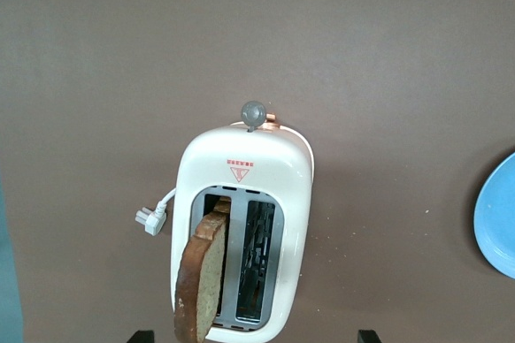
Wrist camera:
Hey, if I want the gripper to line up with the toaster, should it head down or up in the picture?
up
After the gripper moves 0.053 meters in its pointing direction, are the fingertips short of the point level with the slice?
yes
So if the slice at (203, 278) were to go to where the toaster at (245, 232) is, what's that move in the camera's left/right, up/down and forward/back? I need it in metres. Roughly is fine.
0.03 meters right, 0.03 meters up, 0.05 meters forward
